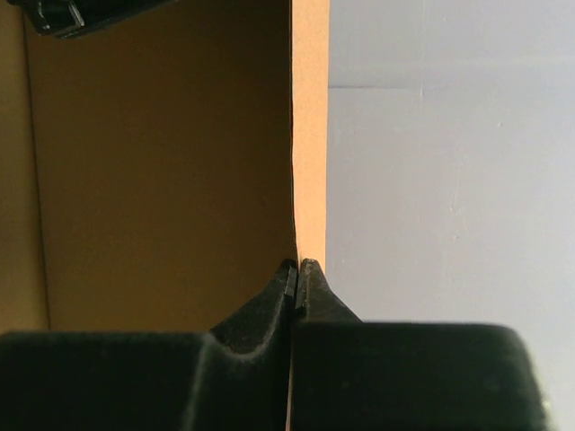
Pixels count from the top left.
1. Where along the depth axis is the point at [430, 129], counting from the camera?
I'd say 530 millimetres.
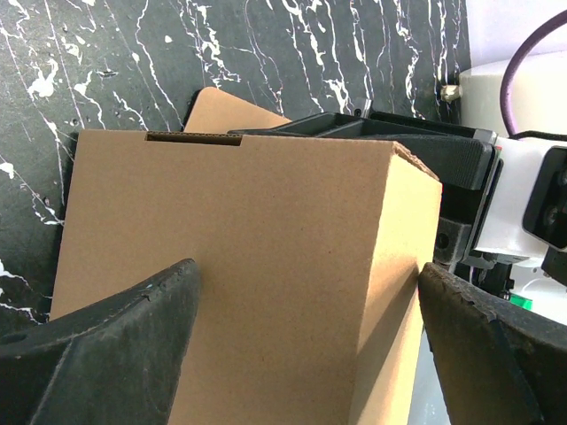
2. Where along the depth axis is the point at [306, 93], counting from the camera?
I'd say 357 millimetres.
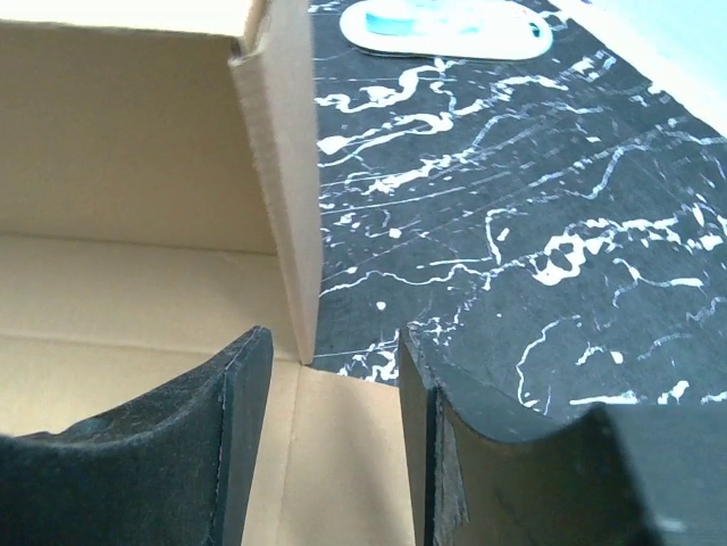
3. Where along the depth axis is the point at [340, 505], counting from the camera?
I'd say 211 millimetres.
